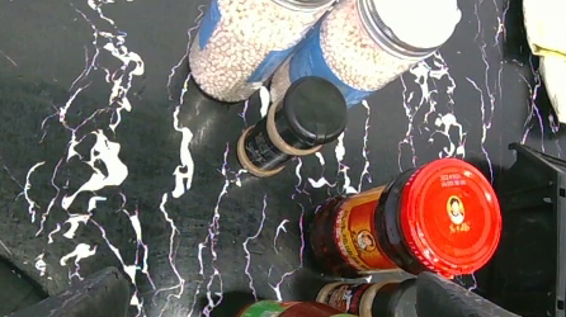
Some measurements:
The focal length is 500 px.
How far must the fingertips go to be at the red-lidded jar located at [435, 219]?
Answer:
That's about 0.150 m.
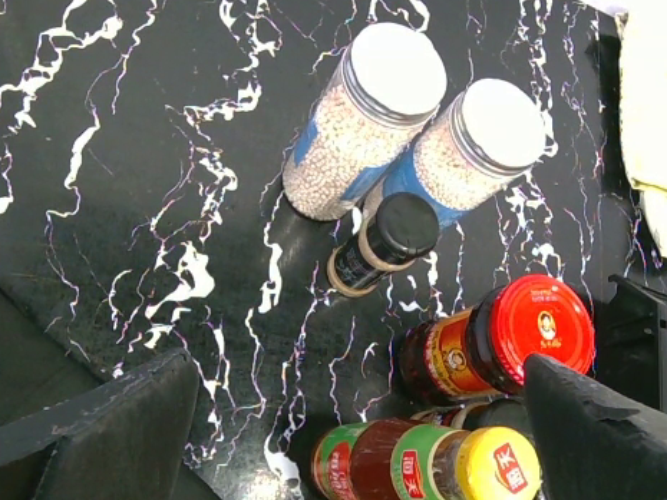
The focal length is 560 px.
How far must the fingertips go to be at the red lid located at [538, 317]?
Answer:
That's about 0.184 m.
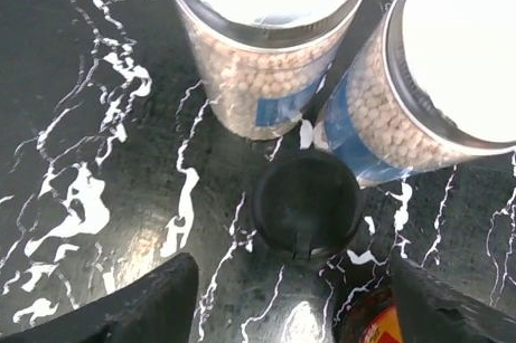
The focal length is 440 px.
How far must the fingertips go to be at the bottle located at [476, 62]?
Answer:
That's about 0.083 m.
